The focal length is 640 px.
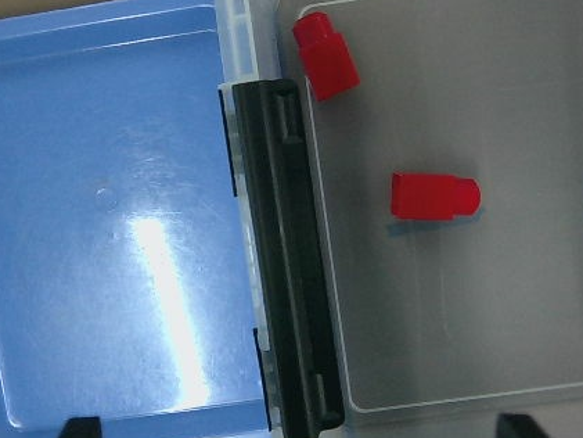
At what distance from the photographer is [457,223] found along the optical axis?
483 millimetres

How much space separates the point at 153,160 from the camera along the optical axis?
474 millimetres

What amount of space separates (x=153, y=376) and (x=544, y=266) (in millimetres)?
307

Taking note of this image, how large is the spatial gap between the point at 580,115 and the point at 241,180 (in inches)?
11.27

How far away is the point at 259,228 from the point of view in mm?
311

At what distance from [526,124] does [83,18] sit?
0.326 metres

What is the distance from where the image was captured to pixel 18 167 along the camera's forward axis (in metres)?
0.474

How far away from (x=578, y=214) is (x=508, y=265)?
6.2 centimetres

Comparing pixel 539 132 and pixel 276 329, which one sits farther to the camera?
pixel 539 132

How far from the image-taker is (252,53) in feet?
0.991

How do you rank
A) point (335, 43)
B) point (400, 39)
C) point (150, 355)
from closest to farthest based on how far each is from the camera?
point (335, 43), point (400, 39), point (150, 355)

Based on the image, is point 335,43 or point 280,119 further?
point 335,43

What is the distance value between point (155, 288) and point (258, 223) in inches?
8.04

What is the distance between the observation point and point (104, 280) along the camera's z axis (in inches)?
19.17

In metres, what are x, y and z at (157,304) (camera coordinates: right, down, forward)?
(-0.103, 0.065, 0.490)

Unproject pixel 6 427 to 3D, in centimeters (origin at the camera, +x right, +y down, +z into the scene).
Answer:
(-22.4, 16.3, 49.8)

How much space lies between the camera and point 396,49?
1.520ft

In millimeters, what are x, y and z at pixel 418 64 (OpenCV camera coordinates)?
(92, -112, 465)

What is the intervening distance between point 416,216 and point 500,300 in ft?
0.324

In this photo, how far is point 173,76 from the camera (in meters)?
0.466

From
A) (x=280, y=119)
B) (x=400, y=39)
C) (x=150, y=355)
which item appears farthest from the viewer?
(x=150, y=355)

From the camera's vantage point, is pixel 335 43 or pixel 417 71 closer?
pixel 335 43

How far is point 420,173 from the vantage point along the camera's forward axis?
454mm
